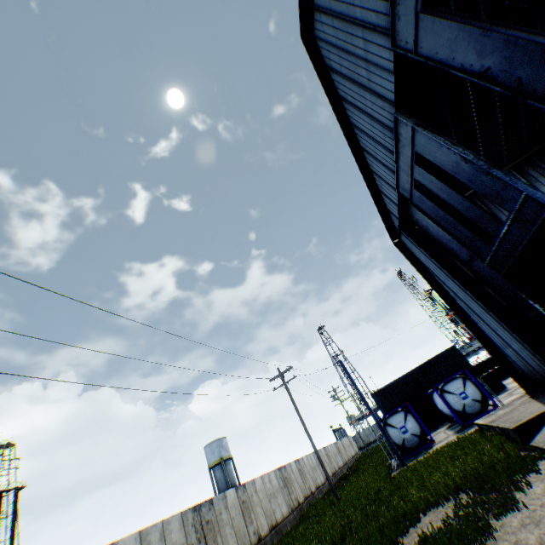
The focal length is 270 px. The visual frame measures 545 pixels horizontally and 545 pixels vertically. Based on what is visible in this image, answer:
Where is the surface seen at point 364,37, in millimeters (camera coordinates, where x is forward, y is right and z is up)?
(9750, 3275, 8425)

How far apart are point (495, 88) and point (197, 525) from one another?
19.8 metres

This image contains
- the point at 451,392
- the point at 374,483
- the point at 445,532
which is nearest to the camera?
the point at 445,532

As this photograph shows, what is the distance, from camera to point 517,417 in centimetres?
1119

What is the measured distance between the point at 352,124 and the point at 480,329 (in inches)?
542

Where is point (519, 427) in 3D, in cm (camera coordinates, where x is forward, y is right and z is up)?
(1013, 920, -578)

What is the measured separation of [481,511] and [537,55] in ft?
34.3

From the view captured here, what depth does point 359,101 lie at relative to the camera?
12.6 metres

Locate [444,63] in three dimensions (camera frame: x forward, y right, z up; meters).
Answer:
(7.38, 4.65, 5.66)

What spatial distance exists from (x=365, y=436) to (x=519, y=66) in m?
75.7

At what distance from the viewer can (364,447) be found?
64.5 meters

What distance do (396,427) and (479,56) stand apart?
922 inches

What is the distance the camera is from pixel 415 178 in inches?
473

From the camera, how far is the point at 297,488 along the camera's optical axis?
23156 mm

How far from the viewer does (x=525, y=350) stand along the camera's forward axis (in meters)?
12.9

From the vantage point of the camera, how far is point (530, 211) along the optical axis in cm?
784

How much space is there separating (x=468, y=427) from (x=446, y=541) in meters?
15.7

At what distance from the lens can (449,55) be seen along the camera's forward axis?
7.12 meters

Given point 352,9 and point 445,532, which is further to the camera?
point 352,9

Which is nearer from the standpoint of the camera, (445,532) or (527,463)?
(445,532)

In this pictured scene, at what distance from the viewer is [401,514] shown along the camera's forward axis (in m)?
9.43

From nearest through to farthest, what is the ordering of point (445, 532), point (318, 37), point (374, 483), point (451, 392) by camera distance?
point (445, 532)
point (318, 37)
point (374, 483)
point (451, 392)

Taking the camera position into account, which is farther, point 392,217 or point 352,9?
point 392,217
